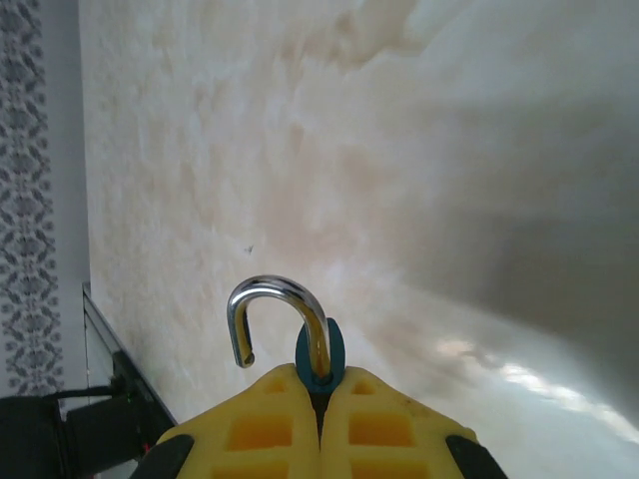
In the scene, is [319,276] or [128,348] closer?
[319,276]

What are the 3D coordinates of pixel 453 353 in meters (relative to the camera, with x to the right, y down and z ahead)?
(0.043, 0.036, 0.126)

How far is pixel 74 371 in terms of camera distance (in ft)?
2.087

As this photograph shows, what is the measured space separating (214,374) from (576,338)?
0.228m

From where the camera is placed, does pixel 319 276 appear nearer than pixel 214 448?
No

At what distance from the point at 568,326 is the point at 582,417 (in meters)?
0.023

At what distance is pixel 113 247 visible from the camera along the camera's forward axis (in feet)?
1.489

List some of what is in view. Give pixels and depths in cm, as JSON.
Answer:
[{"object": "silvery shackle", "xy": [272, 285], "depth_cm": 7.9}, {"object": "small teal padlock", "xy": [321, 357], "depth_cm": 8.4}]

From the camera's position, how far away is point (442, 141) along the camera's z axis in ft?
0.403

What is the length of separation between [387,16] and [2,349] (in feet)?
2.270

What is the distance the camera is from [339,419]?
0.068 m

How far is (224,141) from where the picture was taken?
9.04 inches

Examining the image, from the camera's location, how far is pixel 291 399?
0.076 meters

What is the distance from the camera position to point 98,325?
1.813 feet

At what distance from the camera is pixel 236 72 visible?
0.213 m

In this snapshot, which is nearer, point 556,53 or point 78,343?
point 556,53

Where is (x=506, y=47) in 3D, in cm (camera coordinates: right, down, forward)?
(5.1, -5.3, 10.6)

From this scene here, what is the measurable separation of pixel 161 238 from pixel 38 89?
383 millimetres
